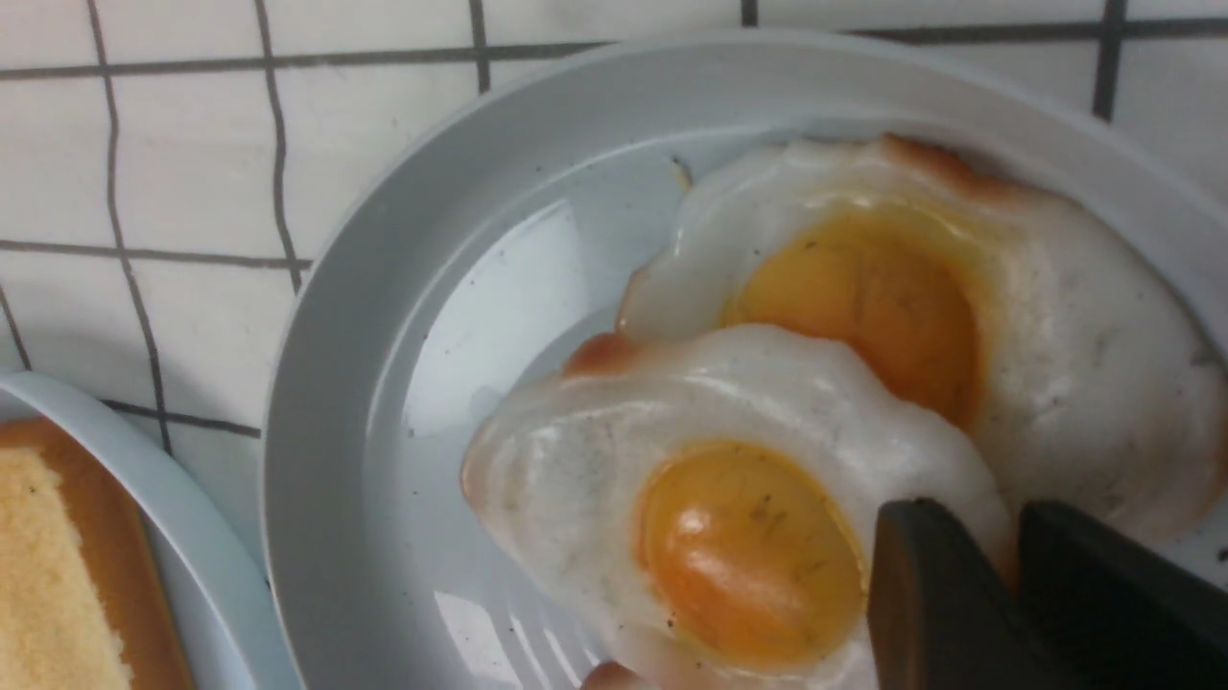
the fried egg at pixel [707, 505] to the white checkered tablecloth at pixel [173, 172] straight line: 145 millimetres
